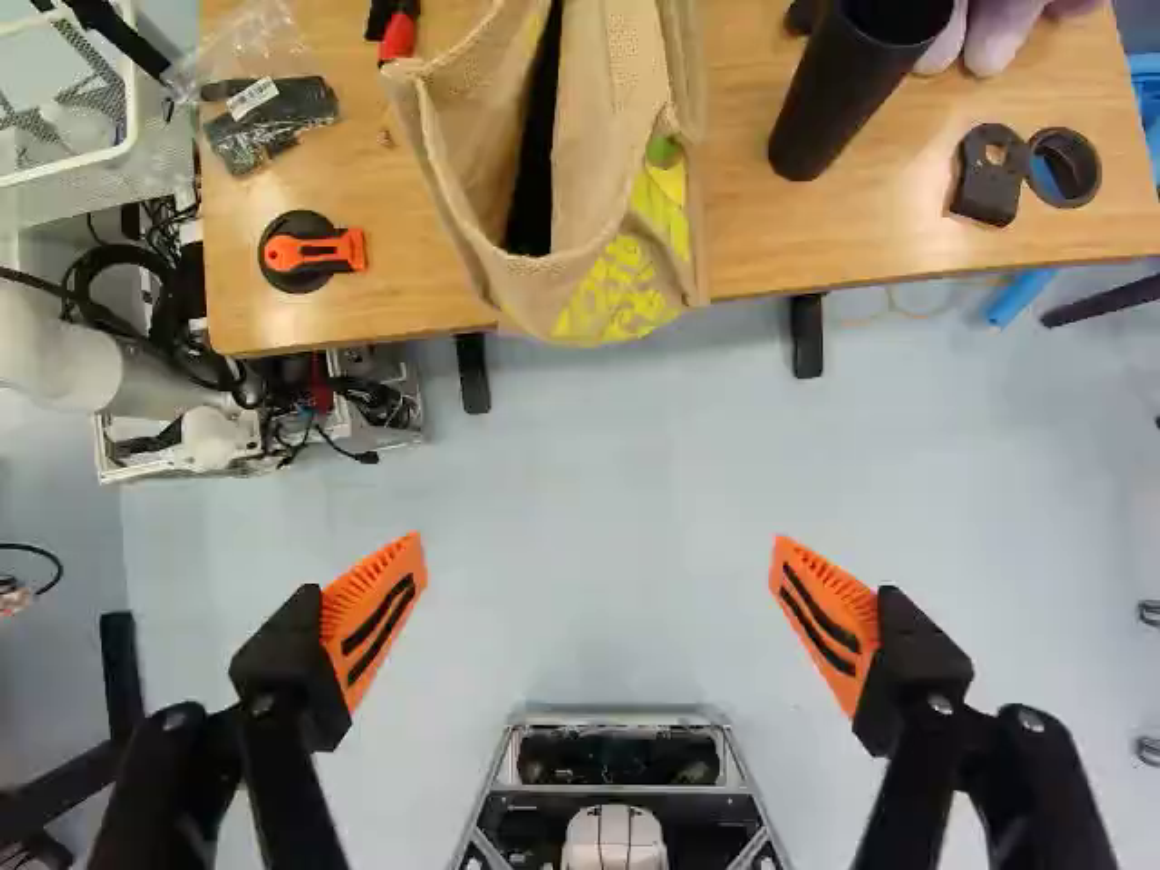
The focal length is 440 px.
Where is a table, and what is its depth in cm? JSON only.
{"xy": [747, 243], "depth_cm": 44.5}
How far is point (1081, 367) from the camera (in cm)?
107.6
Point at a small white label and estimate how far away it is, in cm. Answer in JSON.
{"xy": [251, 96], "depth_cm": 44.7}
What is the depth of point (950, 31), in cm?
39.1
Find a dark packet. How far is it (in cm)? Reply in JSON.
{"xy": [276, 136], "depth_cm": 45.0}
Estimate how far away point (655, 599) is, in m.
1.11
